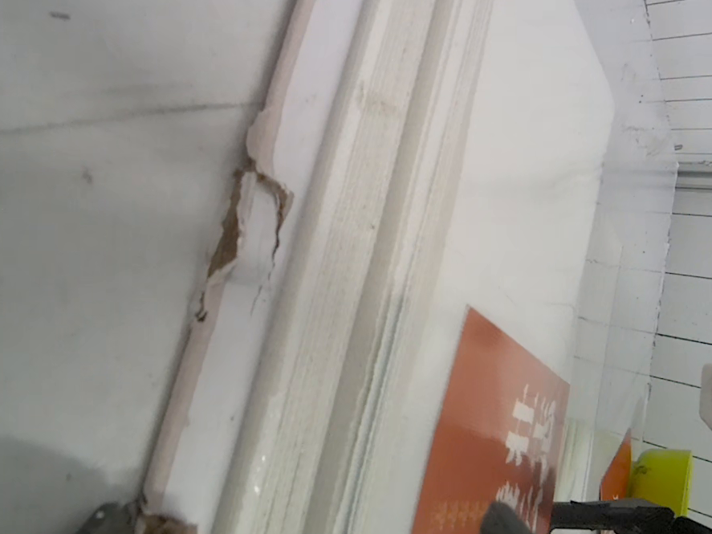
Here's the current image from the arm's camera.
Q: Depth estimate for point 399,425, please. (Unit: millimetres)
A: 139 millimetres
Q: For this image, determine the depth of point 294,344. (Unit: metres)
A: 0.117 metres
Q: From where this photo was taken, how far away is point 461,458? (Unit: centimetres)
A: 16.3 centimetres
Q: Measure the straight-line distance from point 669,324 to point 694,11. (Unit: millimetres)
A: 442 millimetres
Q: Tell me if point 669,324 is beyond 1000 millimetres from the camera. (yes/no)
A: no
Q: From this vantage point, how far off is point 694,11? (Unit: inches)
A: 19.0 inches
